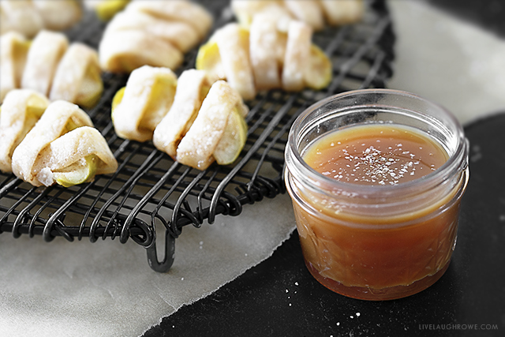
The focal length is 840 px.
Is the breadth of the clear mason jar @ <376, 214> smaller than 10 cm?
Yes.
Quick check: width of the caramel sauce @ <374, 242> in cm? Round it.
About 6 cm.
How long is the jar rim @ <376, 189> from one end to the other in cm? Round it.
About 7 cm.
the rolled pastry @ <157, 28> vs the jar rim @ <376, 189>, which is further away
The rolled pastry.
